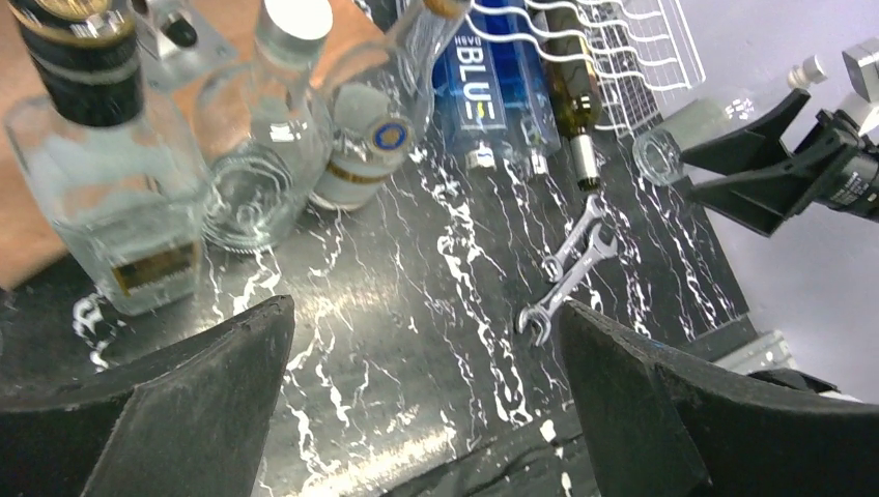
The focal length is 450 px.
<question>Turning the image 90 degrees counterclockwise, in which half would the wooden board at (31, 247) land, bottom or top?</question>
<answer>bottom</answer>
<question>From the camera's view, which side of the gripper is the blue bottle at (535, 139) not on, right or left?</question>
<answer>left</answer>
